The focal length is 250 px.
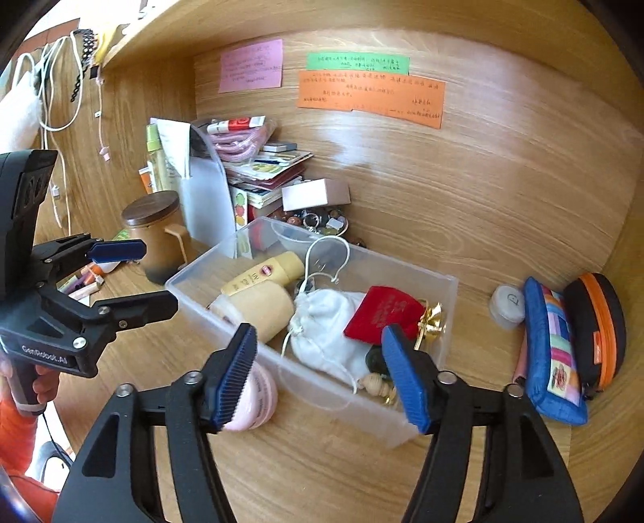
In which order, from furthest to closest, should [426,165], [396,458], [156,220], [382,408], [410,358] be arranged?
[426,165], [156,220], [396,458], [382,408], [410,358]

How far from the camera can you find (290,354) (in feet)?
0.81

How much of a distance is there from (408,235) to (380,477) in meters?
0.31

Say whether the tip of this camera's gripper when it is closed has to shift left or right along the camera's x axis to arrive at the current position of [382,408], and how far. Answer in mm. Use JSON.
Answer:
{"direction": "right", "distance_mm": 40}

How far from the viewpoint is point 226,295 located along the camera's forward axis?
218 mm

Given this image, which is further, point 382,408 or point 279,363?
point 279,363

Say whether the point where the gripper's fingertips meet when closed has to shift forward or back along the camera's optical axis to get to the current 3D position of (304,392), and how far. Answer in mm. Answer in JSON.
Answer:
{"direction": "forward", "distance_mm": 57}

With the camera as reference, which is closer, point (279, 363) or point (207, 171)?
point (279, 363)

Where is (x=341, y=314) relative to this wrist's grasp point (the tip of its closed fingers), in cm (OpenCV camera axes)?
(2.1, 0.9, 10.7)

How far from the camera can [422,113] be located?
0.806ft

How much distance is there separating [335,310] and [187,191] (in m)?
0.32

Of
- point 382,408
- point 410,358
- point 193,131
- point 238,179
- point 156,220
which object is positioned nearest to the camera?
point 410,358

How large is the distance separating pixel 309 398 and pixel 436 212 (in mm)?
281

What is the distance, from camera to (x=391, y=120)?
0.27 meters

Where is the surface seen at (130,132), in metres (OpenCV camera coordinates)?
(-0.340, -0.245, 0.303)

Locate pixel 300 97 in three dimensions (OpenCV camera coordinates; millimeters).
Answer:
(-26, -254, 309)

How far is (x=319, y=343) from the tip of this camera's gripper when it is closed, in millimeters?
96

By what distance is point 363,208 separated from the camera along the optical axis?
36.6 centimetres

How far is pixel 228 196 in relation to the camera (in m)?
0.31

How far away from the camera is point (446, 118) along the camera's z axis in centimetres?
23.4

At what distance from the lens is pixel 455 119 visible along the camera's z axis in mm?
228

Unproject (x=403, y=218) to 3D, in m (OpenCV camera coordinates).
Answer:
(0.123, -0.071, 0.339)

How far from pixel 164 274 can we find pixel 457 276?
43.3 cm

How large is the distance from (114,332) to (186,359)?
156mm

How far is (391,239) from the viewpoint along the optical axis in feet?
1.20

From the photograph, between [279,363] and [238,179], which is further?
[238,179]

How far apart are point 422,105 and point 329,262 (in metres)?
0.23
